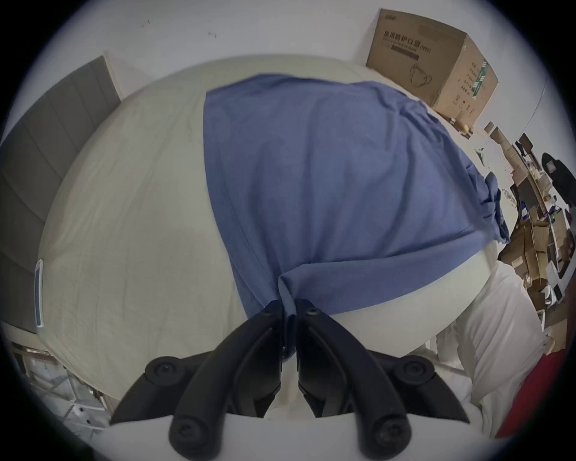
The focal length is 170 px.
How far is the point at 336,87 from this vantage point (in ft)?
1.028

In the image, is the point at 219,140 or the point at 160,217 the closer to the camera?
the point at 160,217

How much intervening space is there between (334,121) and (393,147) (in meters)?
0.102

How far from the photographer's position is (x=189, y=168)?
171 millimetres

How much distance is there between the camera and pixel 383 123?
9.53 inches

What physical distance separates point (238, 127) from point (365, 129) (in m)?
0.194

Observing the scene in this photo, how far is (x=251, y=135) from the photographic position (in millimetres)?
196

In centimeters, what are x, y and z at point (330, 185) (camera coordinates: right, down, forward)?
(4.4, -4.8, 17.0)

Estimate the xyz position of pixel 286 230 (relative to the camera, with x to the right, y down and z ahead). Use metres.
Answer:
(-0.001, 0.000, 0.157)

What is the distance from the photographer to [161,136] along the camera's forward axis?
0.199m

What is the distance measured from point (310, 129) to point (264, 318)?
0.748 ft

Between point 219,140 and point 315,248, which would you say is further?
point 219,140

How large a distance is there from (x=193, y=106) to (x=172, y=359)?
384mm

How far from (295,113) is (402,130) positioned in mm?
209

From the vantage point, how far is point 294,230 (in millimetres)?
157

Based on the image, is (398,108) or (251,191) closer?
(251,191)

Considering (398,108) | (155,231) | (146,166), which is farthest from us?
(398,108)

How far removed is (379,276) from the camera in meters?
0.153

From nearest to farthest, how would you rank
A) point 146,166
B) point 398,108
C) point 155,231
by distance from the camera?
point 155,231, point 146,166, point 398,108

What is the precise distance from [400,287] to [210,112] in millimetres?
370

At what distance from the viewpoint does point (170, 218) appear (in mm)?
155

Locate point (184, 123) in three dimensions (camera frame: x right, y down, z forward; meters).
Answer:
(-0.171, -0.178, 0.212)

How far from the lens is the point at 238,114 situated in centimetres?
21.7
